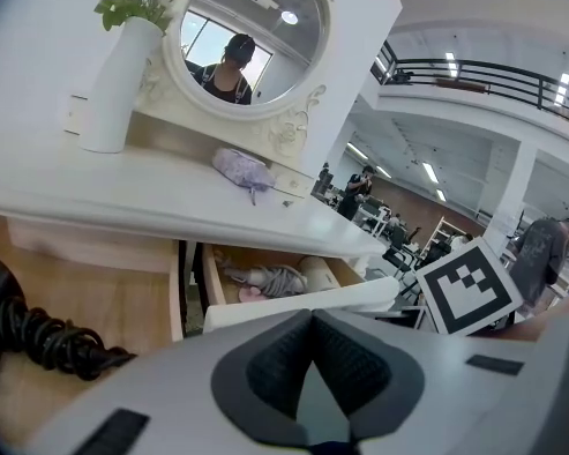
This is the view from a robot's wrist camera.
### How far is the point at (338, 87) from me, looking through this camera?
557 millimetres.

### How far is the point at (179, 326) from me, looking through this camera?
137 millimetres.

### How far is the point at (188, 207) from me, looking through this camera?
211 millimetres.

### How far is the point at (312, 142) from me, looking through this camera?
637 millimetres.

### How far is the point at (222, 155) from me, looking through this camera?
430 millimetres.

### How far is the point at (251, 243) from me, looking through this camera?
240 millimetres.

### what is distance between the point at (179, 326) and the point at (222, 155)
407 millimetres.

